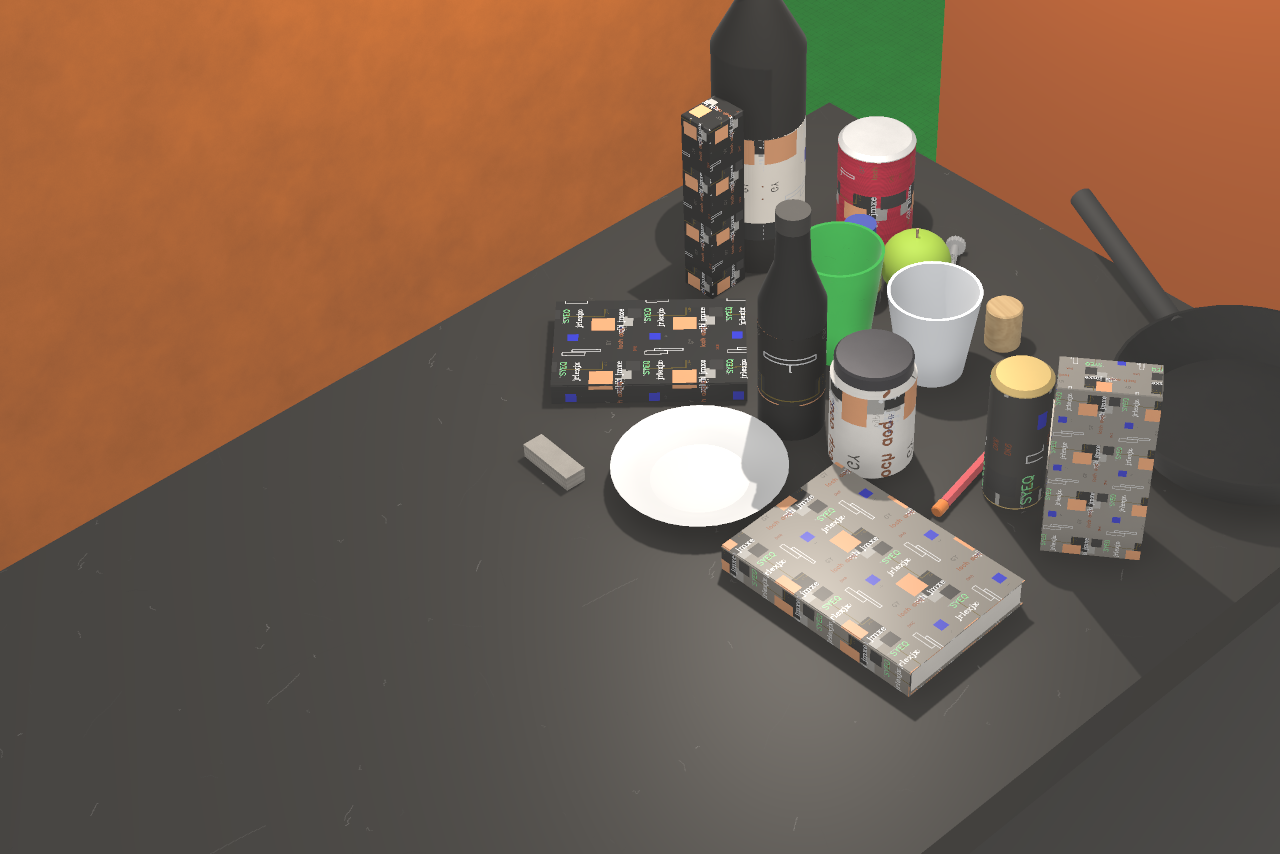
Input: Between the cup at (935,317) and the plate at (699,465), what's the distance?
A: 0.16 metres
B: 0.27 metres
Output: B
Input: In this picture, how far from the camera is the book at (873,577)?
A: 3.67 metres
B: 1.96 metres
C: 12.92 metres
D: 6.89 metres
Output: B
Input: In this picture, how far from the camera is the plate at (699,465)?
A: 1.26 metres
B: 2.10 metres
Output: B
